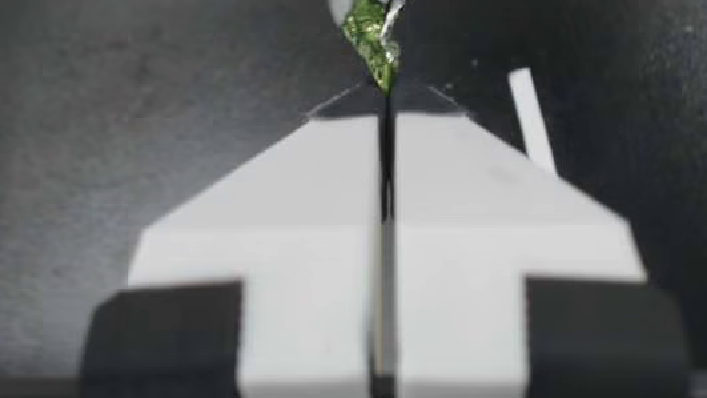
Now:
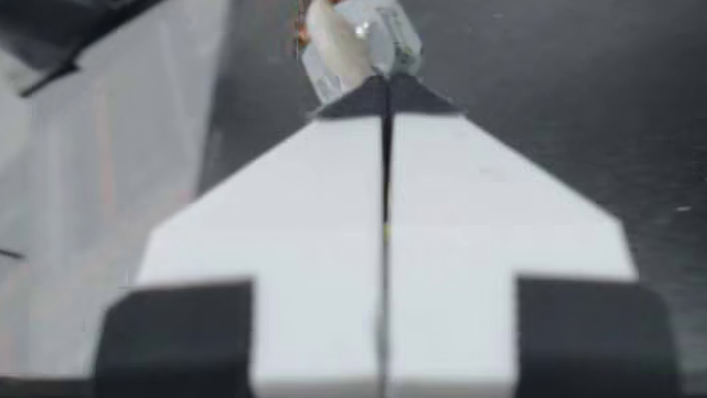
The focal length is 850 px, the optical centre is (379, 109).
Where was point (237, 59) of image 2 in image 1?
out of view
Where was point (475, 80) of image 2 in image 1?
out of view
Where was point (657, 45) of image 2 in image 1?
out of view
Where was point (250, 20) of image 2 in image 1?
out of view
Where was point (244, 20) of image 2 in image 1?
out of view
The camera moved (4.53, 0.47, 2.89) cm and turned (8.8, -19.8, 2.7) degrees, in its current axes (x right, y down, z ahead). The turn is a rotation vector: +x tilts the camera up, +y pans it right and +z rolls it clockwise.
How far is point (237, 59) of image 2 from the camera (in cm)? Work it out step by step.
Match in image 1: out of view, so can't triangulate
Depth by eye ≈ 56.2 cm
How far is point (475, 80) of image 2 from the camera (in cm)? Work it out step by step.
Match in image 1: out of view, so can't triangulate
Depth by eye ≈ 41.4 cm
